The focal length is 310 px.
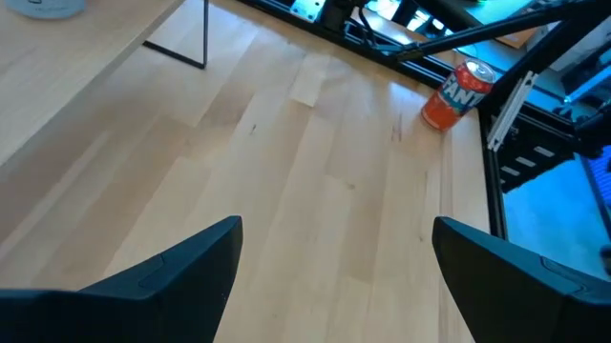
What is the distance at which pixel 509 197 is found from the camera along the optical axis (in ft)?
5.978

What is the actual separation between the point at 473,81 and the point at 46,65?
0.520 meters

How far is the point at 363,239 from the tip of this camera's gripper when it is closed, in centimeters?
31.2

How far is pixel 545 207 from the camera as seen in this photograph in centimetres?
188.2

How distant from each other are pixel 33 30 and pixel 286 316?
0.346 m

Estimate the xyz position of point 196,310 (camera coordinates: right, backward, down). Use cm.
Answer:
(-2.7, -7.5, 3.3)

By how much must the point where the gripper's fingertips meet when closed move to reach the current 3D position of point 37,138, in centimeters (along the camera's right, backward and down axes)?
(-19.5, -10.0, -4.4)

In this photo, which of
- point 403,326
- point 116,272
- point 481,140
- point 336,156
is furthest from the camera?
point 481,140

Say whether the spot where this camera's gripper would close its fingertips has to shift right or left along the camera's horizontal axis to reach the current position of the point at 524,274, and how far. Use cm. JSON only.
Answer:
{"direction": "right", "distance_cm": 3.5}

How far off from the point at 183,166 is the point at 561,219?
7.493 ft

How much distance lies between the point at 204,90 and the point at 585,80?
344.8cm

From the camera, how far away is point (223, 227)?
95 millimetres

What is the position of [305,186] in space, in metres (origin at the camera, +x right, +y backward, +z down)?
(-0.003, -0.423, 0.016)

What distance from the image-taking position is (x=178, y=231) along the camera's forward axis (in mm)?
344

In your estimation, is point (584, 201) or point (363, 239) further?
point (584, 201)

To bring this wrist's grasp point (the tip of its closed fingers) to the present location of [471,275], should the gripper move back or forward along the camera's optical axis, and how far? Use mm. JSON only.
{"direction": "back", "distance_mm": 27}

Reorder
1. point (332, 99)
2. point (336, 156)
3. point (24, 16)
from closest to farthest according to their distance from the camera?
point (24, 16)
point (336, 156)
point (332, 99)

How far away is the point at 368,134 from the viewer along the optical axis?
1.673ft

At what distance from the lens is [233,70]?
0.492 meters

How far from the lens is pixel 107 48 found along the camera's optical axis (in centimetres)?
25.9

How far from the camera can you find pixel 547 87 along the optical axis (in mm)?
2752

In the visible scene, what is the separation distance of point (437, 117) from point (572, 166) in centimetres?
236.2

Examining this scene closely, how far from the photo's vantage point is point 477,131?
607 mm

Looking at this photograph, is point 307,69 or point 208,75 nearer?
point 208,75

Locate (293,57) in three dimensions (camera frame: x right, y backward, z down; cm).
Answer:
(-2.6, -55.1, -21.0)

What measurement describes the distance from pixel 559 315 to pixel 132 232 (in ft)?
1.189

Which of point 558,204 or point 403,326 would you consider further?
point 558,204
